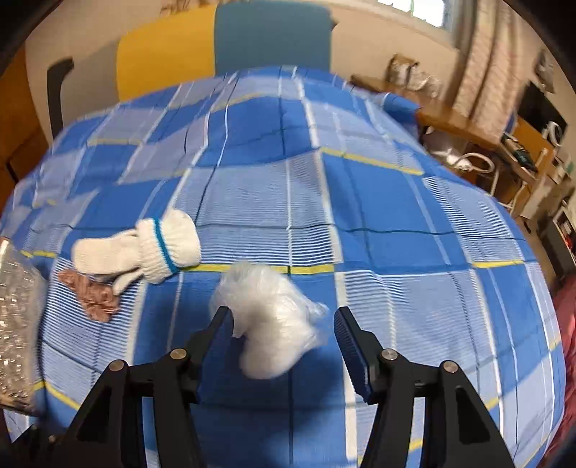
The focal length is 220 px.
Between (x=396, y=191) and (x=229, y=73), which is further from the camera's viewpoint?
(x=229, y=73)

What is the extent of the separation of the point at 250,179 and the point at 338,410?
249 millimetres

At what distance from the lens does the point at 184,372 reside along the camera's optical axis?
6.7 centimetres

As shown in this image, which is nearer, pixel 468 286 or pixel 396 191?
pixel 468 286

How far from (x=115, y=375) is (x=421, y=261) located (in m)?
0.24

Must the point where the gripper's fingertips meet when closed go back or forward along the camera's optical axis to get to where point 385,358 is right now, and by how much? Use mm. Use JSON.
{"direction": "back", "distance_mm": 59}

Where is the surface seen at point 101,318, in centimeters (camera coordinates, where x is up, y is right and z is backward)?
(-5.9, -15.9, -13.9)

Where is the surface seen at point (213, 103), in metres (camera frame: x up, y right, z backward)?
(0.294, -0.138, -0.354)

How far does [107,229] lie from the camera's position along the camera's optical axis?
8.06 inches

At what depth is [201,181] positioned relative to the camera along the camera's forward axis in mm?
253

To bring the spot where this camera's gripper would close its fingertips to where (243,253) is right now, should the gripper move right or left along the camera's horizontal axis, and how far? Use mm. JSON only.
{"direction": "left", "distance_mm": 36}

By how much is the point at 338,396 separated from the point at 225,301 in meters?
0.10

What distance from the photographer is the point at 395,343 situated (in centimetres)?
14.6

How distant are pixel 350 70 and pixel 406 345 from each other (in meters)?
1.12

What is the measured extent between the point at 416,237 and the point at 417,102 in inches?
27.70

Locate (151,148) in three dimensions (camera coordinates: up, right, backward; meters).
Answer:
(0.209, -0.269, -0.358)

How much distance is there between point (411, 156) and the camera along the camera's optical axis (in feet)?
0.94

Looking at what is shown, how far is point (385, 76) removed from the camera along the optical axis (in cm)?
74.8

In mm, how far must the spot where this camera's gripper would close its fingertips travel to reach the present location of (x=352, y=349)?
55

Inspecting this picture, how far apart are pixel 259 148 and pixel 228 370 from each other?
26.7cm

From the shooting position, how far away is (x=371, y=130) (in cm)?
29.2

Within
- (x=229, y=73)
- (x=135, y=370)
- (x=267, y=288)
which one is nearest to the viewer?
(x=135, y=370)

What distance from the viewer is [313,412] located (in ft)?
0.39

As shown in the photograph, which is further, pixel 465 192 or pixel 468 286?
pixel 465 192

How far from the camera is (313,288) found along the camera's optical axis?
17.4 cm

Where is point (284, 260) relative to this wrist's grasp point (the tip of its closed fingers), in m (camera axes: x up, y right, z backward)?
(0.028, 0.000, -0.060)

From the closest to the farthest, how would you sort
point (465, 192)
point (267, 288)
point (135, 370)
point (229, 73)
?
point (135, 370) → point (267, 288) → point (465, 192) → point (229, 73)
